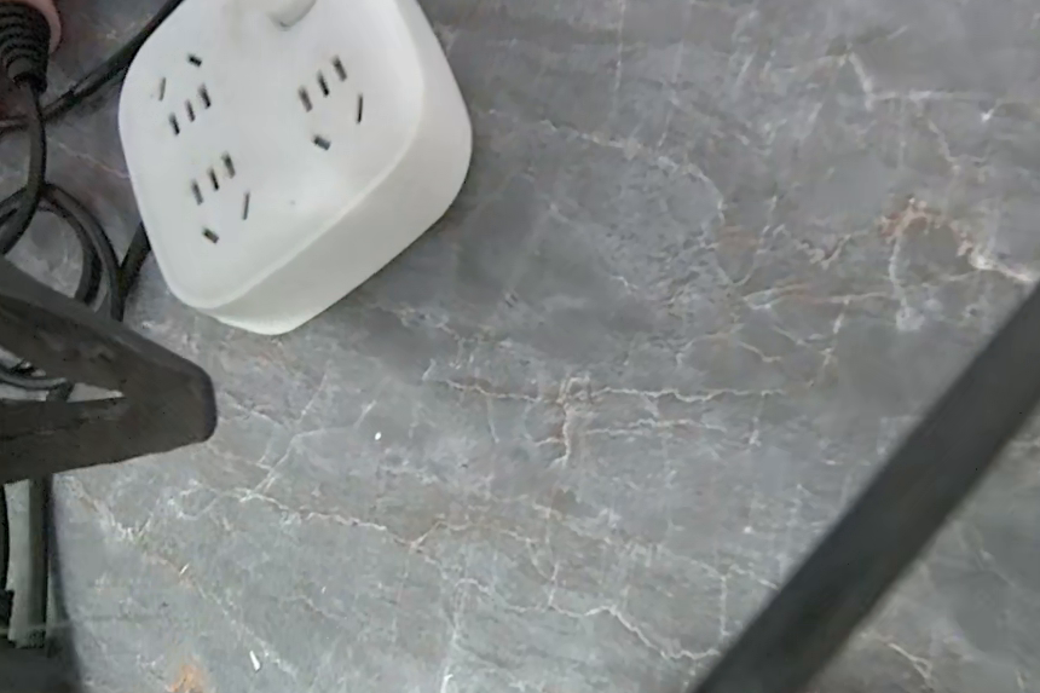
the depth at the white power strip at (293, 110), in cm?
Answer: The distance from the camera to the white power strip at (293, 110) is 22.4 cm.
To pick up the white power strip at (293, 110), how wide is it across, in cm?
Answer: The physical width of the white power strip at (293, 110) comes out to 10.0 cm.
